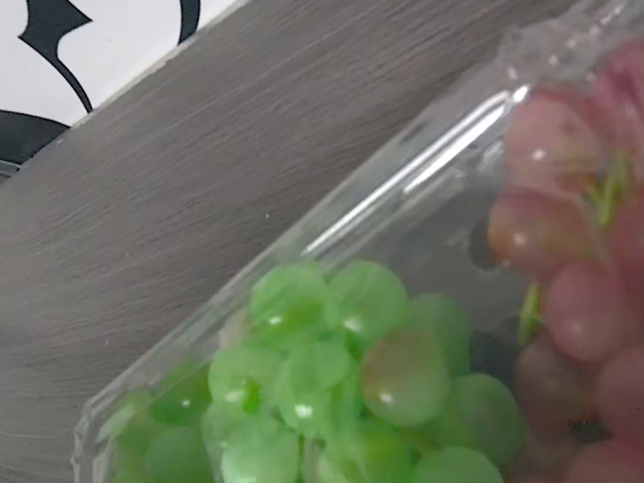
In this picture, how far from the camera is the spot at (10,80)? 50.6 cm
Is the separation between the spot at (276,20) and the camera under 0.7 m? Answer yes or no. yes
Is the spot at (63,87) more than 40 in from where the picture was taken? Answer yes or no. no
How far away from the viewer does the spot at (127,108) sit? 43.6 cm
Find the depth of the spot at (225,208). 32.1 cm
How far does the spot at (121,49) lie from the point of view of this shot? 44.8 cm
